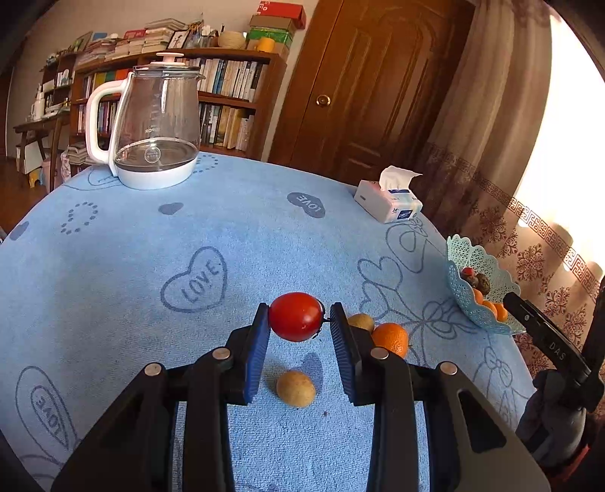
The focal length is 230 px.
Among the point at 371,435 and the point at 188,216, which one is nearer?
the point at 371,435

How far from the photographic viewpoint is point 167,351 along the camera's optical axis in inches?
5.44

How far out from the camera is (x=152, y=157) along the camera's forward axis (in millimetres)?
257

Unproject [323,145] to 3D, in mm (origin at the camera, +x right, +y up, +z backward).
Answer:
(125, 575, -1189)

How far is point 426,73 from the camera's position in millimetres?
859

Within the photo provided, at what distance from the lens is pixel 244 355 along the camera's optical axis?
0.077 meters

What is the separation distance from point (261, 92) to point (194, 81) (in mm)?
780

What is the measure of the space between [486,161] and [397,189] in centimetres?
67.3

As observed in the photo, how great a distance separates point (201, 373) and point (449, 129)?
3.794ft

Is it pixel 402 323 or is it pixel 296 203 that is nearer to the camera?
pixel 402 323

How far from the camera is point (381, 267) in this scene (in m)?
0.297

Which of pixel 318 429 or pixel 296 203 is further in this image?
pixel 296 203

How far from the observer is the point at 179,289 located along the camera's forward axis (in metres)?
0.182

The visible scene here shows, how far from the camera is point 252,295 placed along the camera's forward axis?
0.679 feet

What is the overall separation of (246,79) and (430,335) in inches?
46.88

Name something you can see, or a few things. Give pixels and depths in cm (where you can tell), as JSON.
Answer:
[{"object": "glass kettle", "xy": [155, 125]}, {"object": "tissue box", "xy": [390, 203], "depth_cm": 38.9}, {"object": "table", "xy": [114, 265], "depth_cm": 16.9}]

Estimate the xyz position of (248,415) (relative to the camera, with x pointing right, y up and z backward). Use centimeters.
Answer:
(-3.4, -11.0, -12.4)

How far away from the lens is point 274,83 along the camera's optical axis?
92.8cm
